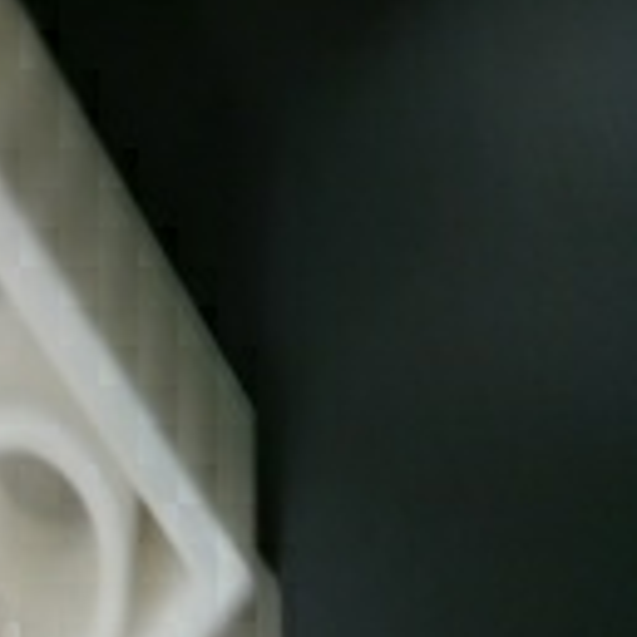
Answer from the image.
camera-nearest of pixel (461, 516) and pixel (214, 629): pixel (214, 629)
pixel (451, 461) distance from viewpoint: 0.156m
camera range to pixel (7, 125): 0.106m
pixel (333, 629) depth: 0.164m
pixel (46, 333) depth value: 0.104m
straight-line distance pixel (214, 629) to pixel (333, 629): 0.049m
